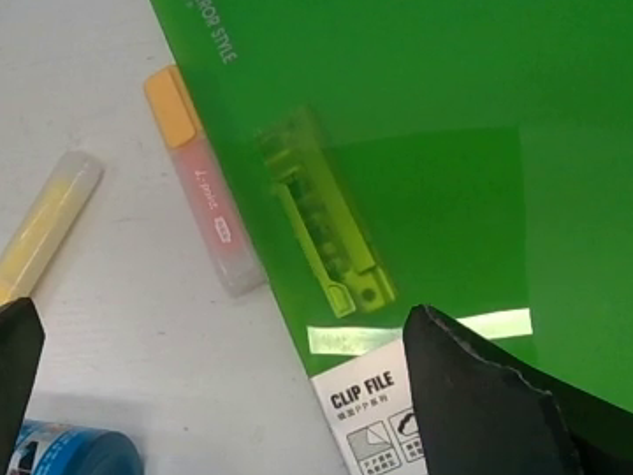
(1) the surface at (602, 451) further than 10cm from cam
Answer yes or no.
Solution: No
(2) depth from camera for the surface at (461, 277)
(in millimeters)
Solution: About 285mm.
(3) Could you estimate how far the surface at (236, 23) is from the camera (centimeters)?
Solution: The surface at (236, 23) sits about 33.2cm away.
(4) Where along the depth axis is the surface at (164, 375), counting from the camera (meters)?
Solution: Its depth is about 0.315m.
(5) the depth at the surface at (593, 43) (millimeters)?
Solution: The depth is 293mm.
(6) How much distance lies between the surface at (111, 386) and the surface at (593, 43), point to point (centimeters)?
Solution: Estimated: 26.0cm.
